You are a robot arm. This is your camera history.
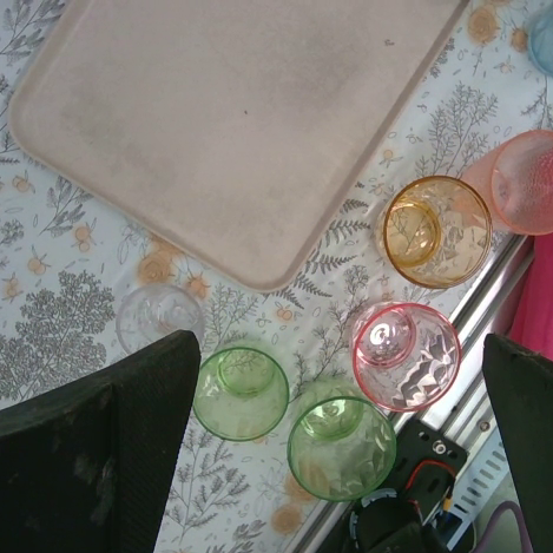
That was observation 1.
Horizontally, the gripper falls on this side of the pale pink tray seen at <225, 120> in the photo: right
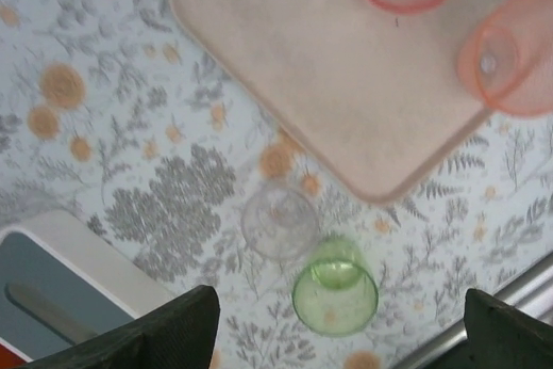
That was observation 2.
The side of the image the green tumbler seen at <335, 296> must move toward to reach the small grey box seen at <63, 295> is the left.
